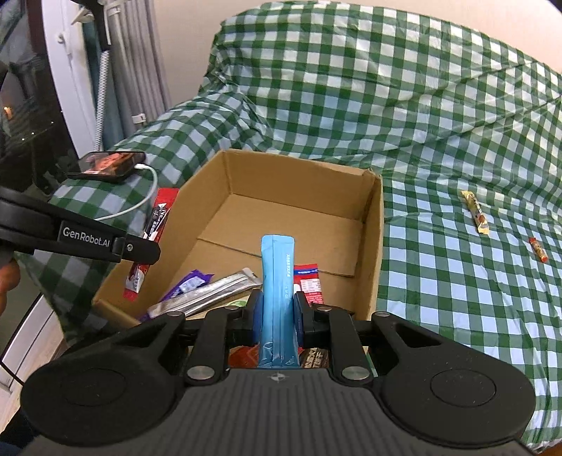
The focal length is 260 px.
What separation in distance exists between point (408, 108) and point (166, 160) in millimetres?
547

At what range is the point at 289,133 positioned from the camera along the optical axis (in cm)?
66.1

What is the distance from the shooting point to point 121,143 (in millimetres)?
438

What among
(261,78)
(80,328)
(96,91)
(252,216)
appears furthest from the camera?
(96,91)

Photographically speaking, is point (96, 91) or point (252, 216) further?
point (96, 91)

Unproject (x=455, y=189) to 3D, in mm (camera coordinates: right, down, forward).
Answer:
(436, -111, 536)

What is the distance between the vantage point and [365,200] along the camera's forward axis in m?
0.418

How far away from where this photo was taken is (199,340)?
71mm

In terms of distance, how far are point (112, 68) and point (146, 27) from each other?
0.921 feet

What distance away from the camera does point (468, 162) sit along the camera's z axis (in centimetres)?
51.9

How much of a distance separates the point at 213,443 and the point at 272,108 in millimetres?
707

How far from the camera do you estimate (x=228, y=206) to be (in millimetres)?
484

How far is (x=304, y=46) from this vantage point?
53.5cm

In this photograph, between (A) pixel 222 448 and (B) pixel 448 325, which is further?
(B) pixel 448 325

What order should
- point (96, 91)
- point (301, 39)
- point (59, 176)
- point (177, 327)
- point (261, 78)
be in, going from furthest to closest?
point (59, 176), point (96, 91), point (261, 78), point (301, 39), point (177, 327)

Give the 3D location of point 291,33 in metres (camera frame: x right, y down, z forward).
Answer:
(0.032, -0.512, 0.524)

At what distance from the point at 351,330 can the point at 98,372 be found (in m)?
0.076

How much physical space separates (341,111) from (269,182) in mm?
300

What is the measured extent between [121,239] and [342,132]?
588 millimetres

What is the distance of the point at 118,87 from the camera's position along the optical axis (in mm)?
646

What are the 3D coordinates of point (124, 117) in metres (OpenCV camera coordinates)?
(-0.525, -0.401, 0.723)

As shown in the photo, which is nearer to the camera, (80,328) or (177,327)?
(177,327)

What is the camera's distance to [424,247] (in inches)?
17.07
